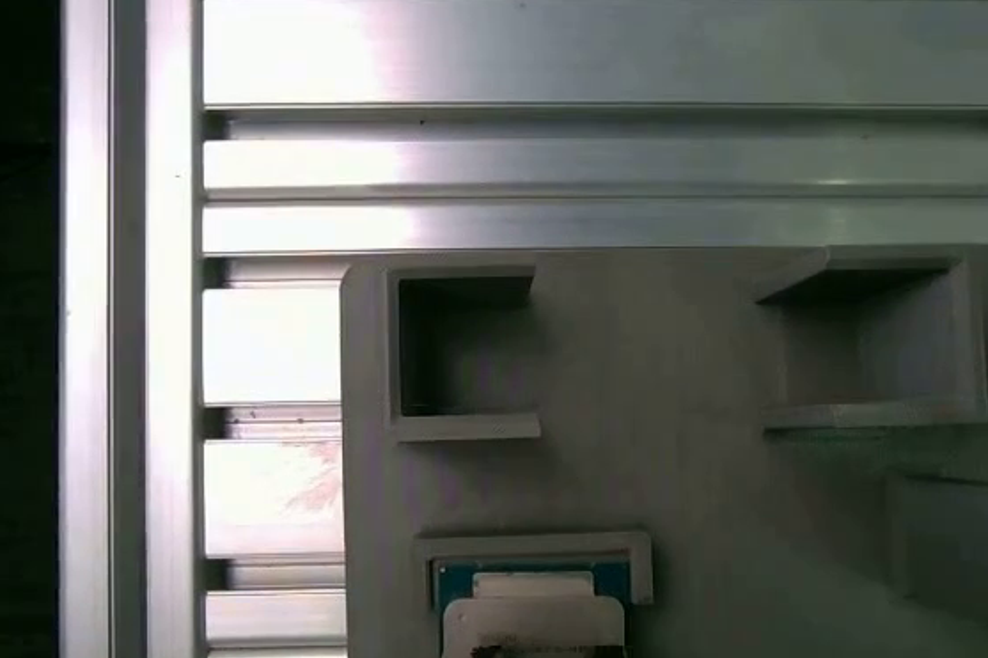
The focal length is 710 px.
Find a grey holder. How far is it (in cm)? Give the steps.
Pixel: (882, 332)
Opposite edges: (781, 343), (982, 332)
Size in the image = √((982 - 781)² + (343 - 332)²) = 201 px
Actual size ≈ 4.7 cm
Depth = focal length · actual size / size in the image = 710 · 4.7 / 201 = 16.6 cm
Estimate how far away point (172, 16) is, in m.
0.186
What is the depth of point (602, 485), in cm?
18.1
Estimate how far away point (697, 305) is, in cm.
18.3
